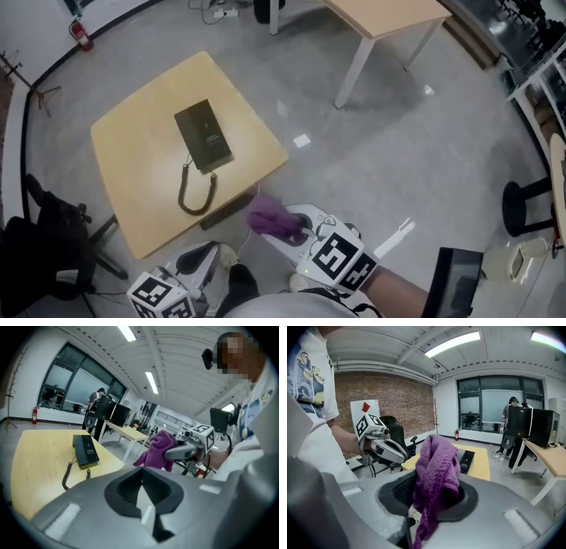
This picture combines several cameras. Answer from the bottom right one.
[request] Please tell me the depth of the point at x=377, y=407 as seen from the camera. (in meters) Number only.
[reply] 1.072
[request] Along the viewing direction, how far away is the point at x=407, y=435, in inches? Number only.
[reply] 89.2
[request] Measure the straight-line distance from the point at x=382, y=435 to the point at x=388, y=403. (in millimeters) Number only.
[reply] 1939
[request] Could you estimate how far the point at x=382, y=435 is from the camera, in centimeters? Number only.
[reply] 19.5
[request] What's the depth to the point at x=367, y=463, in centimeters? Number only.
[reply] 17.9
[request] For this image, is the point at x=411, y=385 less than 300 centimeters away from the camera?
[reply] yep
